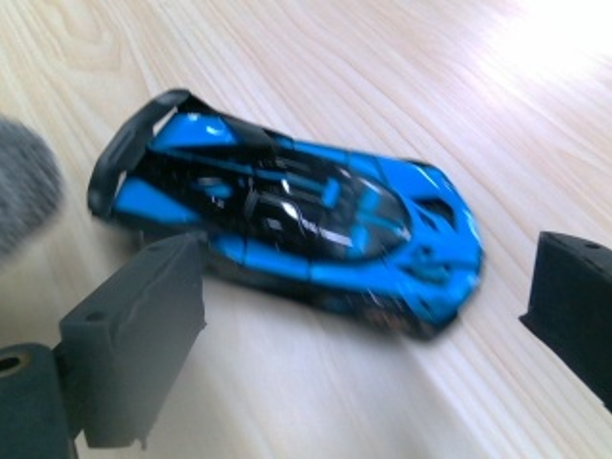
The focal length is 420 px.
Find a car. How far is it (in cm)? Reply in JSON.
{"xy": [335, 226], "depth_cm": 15.1}
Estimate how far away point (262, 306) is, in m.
0.163
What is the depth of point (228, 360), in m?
0.152
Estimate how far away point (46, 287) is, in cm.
16.4
